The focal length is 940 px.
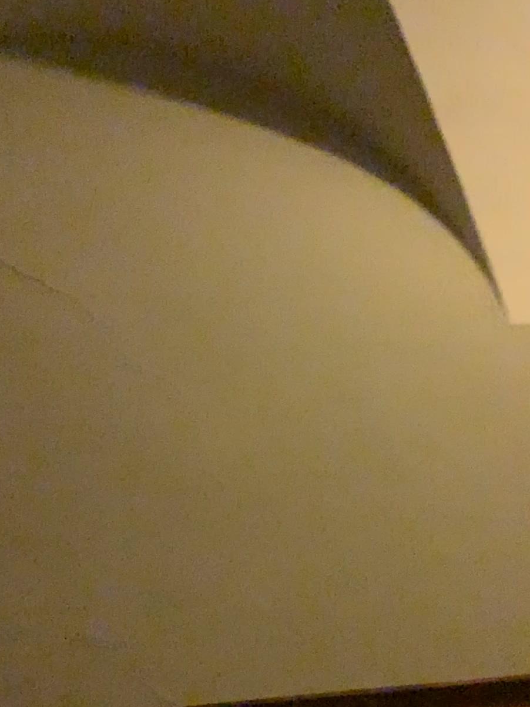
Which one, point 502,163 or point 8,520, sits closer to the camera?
point 8,520

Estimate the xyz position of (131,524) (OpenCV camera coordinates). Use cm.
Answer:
(-34, 43, 236)

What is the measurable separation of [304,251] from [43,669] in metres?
1.50

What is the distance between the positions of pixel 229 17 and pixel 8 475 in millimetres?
1778

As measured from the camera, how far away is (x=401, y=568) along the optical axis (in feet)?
7.92

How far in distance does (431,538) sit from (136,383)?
90cm

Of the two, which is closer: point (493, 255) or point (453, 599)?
point (453, 599)

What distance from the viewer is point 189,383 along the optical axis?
8.64 ft

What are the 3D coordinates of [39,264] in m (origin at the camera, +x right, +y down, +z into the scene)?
(-0.66, -0.26, 2.78)

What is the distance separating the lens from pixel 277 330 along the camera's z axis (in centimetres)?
280

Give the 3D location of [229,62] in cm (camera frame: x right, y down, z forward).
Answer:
(-12, -101, 337)

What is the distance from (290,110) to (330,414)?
125 cm

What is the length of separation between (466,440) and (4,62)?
2.00 metres

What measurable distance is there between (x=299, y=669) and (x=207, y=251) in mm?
1306

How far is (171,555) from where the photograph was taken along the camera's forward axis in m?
2.33

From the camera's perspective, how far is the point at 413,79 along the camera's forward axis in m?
3.12

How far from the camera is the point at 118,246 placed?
2873 millimetres

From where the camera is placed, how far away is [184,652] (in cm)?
220

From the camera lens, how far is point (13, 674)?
6.88ft

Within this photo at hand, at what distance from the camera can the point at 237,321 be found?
9.15ft
